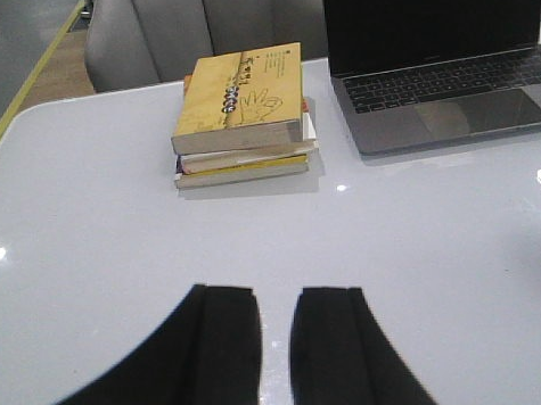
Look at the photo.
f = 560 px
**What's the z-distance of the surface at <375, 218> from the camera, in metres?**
0.555 metres.

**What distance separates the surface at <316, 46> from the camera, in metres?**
1.060 metres.

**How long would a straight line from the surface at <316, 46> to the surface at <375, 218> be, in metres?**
0.595 metres.

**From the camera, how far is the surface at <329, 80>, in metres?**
0.812 metres.

